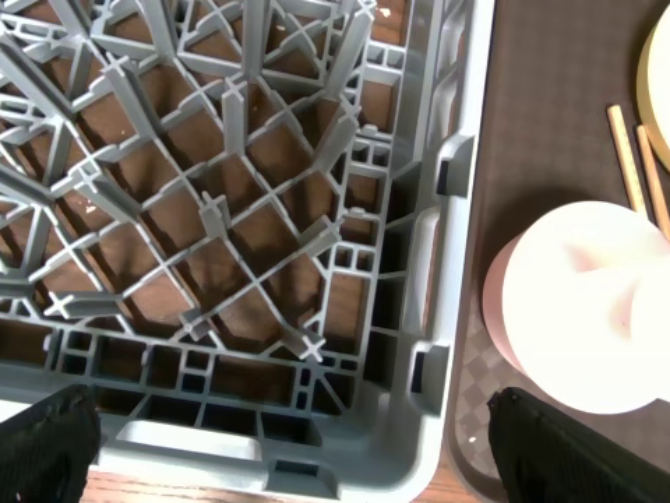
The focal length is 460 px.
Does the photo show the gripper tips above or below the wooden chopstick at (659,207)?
below
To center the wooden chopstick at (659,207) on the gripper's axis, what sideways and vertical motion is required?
right: 25.7 cm; down: 3.7 cm
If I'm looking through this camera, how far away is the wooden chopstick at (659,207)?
roughly 31.2 cm
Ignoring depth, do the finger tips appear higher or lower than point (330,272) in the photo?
lower
